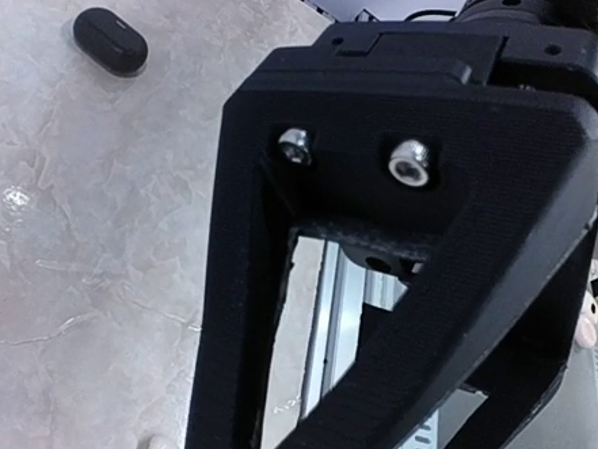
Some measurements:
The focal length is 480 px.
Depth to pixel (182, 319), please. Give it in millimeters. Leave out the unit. 286
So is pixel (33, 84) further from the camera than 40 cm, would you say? Nope
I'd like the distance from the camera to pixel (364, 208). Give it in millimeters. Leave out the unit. 78
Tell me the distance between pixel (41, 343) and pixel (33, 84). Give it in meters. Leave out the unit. 0.179
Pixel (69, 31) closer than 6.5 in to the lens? Nope
